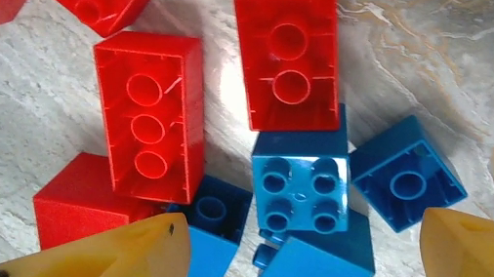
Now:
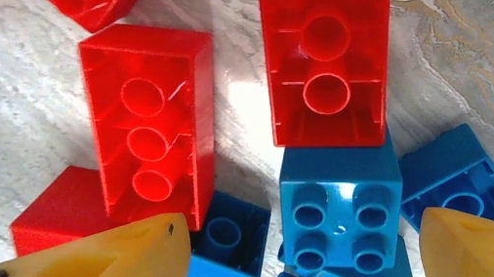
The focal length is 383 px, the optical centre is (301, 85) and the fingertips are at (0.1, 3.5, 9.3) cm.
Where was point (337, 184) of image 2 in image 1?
[298, 159]
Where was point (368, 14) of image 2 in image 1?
[321, 23]
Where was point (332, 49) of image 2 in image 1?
[294, 51]
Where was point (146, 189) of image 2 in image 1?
[146, 168]
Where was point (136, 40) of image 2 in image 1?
[139, 43]
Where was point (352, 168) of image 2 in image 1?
[311, 146]
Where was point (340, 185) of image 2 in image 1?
[300, 160]
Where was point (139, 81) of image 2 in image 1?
[141, 76]
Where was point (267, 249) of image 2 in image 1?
[248, 225]
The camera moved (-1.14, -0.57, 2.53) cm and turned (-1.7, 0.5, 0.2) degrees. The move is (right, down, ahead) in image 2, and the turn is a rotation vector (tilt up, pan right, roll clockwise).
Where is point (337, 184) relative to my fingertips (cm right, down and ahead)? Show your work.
Same point in image 1: (298, 159)
Lens distortion: small
Corrected for the turn = (298, 159) rotated by (1.7, -0.5, -0.2) degrees = (295, 147)
Disparity in x = 295 - 337 = -42 px
Pixels from centre = 295 - 301 = -6 px
Depth = (focal length × move right - pixels from centre × move ahead) / disparity = (383 × (-1.14) - (-6) × 2.53) / (-42) = (-436.62 - (-15.18)) / (-42) = -421.44 / (-42) = 10.0 cm
Right of the camera = (x - centre x) × depth / focal length = (337 - 301) × 10.0 / 383 = 0.9 cm
Down from the camera = (y - centre y) × depth / focal length = (184 - 85) × 10.0 / 383 = 2.6 cm
Offset = (right, down, depth) - fingertips = (0.9, 2.6, 10.0) - (0.1, 3.5, 9.3) = (0.8, -0.9, 0.7) cm
Would closing now pinch that exact spot? maybe
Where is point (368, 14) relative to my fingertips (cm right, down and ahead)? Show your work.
Same point in image 1: (321, 23)
Lens distortion: small
Corrected for the turn = (321, 23) rotated by (1.7, -0.5, -0.2) degrees = (318, 11)
Disparity in x = 318 - 368 = -50 px
Pixels from centre = 318 - 301 = 17 px
Depth = (focal length × move right - pixels from centre × move ahead) / disparity = (383 × (-1.14) - 17 × 2.53) / (-50) = (-436.62 - 43.01) / (-50) = -479.63 / (-50) = 9.6 cm
Right of the camera = (x - centre x) × depth / focal length = (368 - 301) × 9.6 / 383 = 1.7 cm
Down from the camera = (y - centre y) × depth / focal length = (14 - 85) × 9.6 / 383 = -1.8 cm
Offset = (right, down, depth) - fingertips = (1.7, -1.8, 9.6) - (0.1, 3.5, 9.3) = (1.6, -5.3, 0.3) cm
Would closing now pinch that exact spot? no
